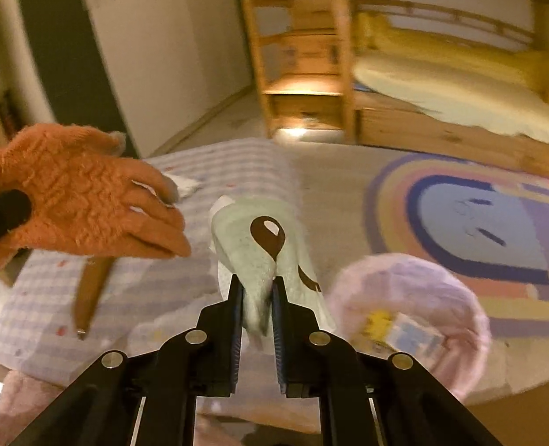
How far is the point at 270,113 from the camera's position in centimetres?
142.2

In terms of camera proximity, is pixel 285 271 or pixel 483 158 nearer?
pixel 285 271

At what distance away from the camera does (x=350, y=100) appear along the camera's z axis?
115.9cm

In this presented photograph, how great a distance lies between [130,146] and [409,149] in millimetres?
1454

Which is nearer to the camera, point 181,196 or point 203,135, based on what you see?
point 181,196

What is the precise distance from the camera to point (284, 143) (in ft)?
4.63

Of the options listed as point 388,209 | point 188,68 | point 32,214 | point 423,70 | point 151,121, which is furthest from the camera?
point 188,68

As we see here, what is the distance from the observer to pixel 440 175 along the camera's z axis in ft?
3.40

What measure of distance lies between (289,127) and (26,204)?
1560 millimetres

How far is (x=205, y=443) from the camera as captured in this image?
0.16 metres

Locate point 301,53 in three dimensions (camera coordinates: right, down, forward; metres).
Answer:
(0.175, -1.001, 1.387)

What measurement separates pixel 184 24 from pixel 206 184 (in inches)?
65.69

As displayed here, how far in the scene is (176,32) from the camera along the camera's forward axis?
134.8cm

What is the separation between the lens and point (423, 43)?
1530 mm

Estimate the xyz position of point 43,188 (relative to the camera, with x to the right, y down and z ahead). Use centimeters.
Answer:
(-11.7, -1.7, 10.0)

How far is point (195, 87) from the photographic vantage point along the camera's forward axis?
1.67 m

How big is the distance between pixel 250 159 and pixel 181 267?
0.783ft
